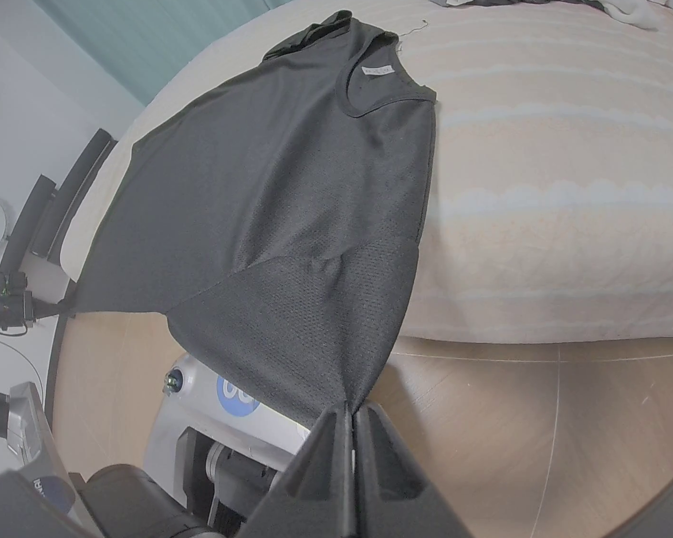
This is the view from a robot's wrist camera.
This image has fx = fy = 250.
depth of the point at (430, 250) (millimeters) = 152
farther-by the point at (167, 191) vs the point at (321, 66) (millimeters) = 45
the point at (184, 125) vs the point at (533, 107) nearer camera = point at (533, 107)
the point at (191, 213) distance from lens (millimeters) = 245
